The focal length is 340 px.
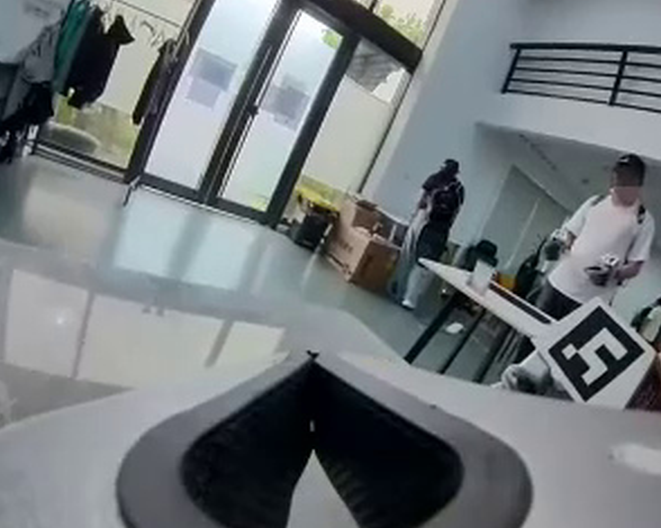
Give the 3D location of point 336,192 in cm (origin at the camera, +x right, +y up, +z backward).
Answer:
(7.3, 84.9, -396.1)

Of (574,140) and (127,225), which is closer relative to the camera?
(127,225)

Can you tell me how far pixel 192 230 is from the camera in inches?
104.37

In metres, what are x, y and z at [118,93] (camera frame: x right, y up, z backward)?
(-1.895, 1.452, -2.407)

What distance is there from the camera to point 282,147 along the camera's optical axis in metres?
3.394

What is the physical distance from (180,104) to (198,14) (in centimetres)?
86.6

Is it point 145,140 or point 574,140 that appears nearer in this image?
point 145,140

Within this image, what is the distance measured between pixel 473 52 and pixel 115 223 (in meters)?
4.349

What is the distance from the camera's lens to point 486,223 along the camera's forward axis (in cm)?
501.0

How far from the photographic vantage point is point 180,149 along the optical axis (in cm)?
292.1

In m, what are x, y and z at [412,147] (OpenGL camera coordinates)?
(0.989, 1.351, -3.792)

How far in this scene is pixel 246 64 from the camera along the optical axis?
280.7 cm

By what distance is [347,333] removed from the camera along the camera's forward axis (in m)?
0.696

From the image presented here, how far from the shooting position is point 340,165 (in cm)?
382.5

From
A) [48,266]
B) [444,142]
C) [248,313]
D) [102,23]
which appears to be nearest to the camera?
[48,266]

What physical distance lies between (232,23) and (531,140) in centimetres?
436.2

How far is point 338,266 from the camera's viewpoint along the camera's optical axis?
3.556 m

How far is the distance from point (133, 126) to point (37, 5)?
4.390 ft

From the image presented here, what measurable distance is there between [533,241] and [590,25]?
3861 millimetres

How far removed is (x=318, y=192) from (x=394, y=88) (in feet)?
5.181

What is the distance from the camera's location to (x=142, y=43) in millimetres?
2265

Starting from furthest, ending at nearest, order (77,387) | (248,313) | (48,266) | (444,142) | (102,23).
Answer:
(444,142)
(102,23)
(248,313)
(48,266)
(77,387)
